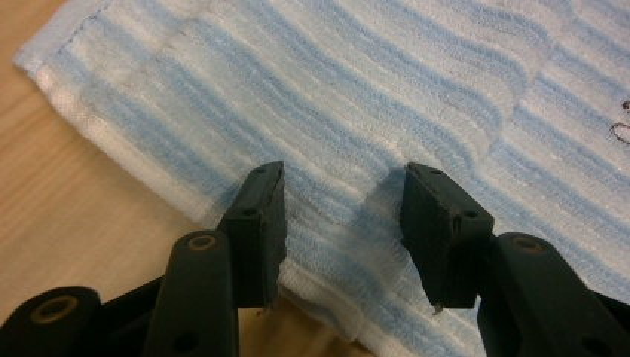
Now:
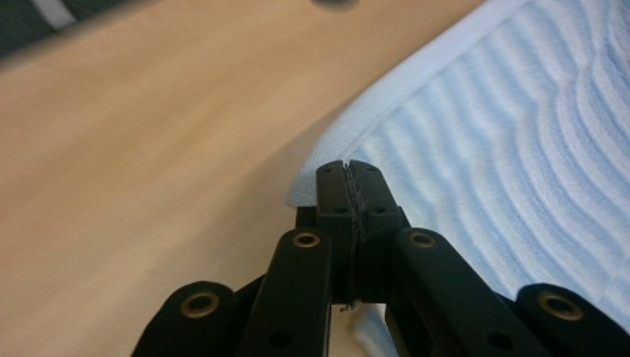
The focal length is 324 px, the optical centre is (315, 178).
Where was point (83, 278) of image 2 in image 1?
out of view
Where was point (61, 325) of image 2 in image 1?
out of view
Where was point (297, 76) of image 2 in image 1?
out of view
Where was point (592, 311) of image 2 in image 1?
on the gripper
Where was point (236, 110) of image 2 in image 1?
out of view
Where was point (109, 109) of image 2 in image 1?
out of view
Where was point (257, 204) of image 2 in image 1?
out of view
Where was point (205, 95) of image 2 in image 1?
out of view
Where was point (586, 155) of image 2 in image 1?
out of view
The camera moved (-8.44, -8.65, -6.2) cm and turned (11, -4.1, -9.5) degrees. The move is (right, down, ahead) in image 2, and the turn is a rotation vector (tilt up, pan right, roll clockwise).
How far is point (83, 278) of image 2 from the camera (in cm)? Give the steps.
Same point in image 1: out of view, so can't triangulate
Depth by eye ≈ 18.7 cm
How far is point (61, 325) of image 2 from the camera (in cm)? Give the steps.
Same point in image 1: out of view, so can't triangulate
Depth by eye ≈ 17.7 cm
